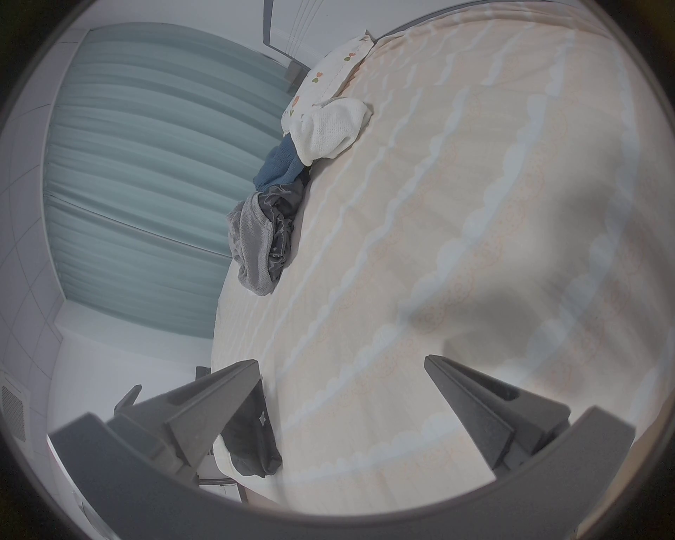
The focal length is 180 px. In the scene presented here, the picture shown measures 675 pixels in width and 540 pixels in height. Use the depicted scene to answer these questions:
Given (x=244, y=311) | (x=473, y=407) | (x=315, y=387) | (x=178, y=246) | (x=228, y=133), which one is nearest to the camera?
(x=473, y=407)

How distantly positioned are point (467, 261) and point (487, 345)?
5.4cm

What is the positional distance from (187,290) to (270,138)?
182.7cm

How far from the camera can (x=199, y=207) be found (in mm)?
1301

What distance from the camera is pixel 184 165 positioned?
3.410 feet

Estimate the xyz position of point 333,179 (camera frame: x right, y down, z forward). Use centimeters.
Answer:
(-0.7, -15.5, 29.0)

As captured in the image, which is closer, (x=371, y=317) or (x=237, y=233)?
(x=371, y=317)

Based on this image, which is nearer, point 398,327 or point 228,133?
point 398,327

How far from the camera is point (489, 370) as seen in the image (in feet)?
0.254

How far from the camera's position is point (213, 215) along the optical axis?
1.393 meters

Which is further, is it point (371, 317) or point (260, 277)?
point (260, 277)

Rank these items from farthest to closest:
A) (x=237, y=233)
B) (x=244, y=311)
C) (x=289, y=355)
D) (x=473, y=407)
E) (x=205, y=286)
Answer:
(x=205, y=286) > (x=244, y=311) > (x=237, y=233) > (x=289, y=355) > (x=473, y=407)

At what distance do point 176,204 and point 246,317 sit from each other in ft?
4.874

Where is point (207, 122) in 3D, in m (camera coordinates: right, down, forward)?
(-0.947, -1.085, 0.919)

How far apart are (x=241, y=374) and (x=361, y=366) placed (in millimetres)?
108

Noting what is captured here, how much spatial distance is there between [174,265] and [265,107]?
5.611ft

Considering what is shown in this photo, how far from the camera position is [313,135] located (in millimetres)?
254

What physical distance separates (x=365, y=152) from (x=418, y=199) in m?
0.142

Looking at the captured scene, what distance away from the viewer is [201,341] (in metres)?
2.269

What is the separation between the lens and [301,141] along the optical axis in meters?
0.255

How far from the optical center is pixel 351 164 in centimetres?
25.7

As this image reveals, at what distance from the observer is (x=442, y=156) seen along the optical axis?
134 millimetres

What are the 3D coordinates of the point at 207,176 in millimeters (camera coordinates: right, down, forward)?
(-1049, -761, 1176)
